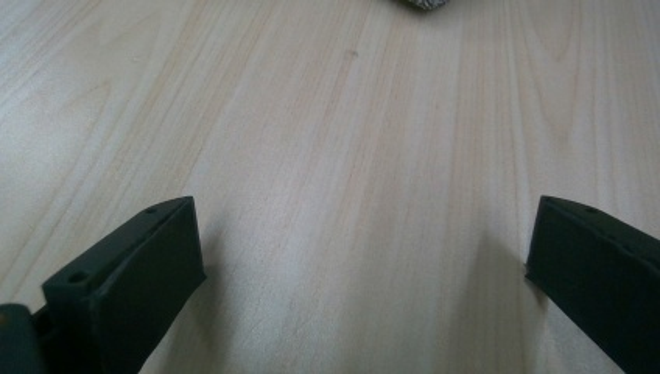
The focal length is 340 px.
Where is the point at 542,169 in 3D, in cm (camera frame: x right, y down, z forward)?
(7.2, -0.6, 11.3)

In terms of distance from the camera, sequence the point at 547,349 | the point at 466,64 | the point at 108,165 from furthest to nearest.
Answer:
the point at 466,64, the point at 108,165, the point at 547,349

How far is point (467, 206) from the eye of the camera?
107 mm

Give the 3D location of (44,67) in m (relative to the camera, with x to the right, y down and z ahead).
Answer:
(-0.112, -0.047, 0.131)

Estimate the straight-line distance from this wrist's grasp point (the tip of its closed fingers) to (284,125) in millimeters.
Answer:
40

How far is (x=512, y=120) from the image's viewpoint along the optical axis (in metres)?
0.122

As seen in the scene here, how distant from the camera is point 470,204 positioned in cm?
10.7

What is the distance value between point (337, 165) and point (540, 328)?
0.246 ft

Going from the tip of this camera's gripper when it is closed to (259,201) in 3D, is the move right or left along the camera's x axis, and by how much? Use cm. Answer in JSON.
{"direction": "left", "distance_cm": 3.2}

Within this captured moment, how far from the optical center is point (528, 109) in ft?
0.408

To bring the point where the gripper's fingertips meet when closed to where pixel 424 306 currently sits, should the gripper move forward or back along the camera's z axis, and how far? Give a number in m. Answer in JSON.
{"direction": "back", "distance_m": 0.020}

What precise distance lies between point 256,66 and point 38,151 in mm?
81

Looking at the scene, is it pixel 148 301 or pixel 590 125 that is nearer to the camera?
pixel 148 301

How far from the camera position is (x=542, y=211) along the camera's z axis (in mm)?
80

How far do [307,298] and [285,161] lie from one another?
0.045m

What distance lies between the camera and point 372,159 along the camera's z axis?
11.4cm

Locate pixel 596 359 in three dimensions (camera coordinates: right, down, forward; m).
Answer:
(0.070, 0.045, 0.088)

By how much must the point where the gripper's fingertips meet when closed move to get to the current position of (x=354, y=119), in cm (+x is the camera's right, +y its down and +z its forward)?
(-0.1, -3.2, 0.8)

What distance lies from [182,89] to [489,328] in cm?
12.9

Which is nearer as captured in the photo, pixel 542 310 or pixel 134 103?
pixel 542 310

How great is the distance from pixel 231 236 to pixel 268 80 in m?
0.063

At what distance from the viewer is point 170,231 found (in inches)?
2.78

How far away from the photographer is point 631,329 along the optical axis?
6.1 centimetres

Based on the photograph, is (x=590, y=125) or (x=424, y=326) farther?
(x=590, y=125)

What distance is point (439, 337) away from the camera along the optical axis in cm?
9.0

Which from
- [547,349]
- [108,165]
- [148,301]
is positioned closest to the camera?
[148,301]

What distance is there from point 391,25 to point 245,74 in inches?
2.58
